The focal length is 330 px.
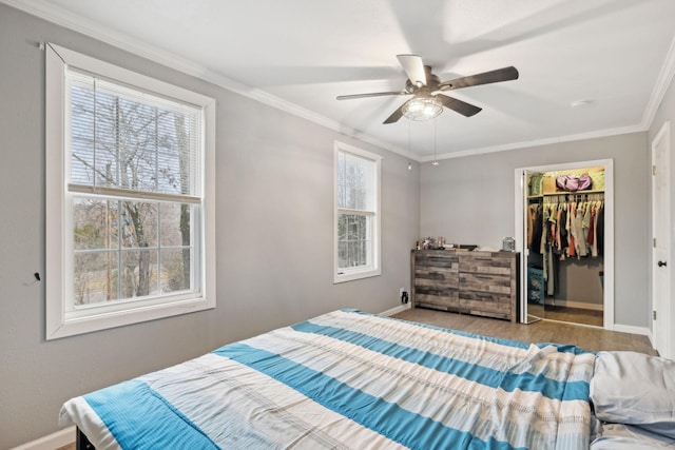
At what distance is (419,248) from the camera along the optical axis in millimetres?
5426

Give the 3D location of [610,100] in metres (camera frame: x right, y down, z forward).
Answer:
(2.64, -1.20, 3.22)

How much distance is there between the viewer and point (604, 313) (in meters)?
4.21

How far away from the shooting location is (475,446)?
40.7 inches

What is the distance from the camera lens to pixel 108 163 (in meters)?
2.18

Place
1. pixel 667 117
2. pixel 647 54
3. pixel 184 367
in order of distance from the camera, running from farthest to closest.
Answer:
pixel 667 117 → pixel 647 54 → pixel 184 367

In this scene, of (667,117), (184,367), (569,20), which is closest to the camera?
(184,367)

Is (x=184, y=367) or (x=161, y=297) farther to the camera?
(x=161, y=297)

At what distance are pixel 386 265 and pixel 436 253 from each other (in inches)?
34.8

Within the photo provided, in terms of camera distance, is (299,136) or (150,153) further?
(299,136)

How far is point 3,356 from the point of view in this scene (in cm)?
176

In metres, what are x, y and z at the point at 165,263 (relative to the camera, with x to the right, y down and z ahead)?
(-1.28, 0.29, 2.48)

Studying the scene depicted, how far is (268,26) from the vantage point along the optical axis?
2.09 meters

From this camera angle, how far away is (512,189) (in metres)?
4.82

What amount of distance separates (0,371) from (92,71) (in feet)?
5.81

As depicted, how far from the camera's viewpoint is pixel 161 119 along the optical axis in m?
2.45

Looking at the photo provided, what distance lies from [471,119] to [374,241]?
1.94 m

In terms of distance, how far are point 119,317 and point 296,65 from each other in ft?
7.14

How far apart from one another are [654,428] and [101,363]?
2.70 meters

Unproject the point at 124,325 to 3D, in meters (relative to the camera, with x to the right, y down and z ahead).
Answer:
(-1.40, 0.66, 2.19)

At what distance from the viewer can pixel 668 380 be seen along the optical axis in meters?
1.21

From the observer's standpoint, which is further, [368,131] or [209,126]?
[368,131]

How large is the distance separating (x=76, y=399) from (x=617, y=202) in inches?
211
